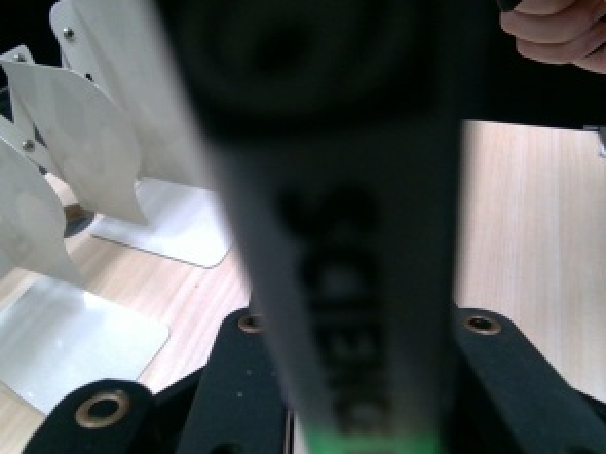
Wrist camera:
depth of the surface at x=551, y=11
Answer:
approx. 185 mm
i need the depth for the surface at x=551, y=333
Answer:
approx. 279 mm
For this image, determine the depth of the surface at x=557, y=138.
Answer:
approx. 430 mm
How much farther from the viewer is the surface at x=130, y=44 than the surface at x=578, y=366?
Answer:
approx. 79 mm
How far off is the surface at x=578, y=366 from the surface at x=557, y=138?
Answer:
approx. 252 mm
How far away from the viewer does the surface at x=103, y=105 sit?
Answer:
approx. 284 mm
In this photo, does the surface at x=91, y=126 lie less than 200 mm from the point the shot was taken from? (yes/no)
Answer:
no
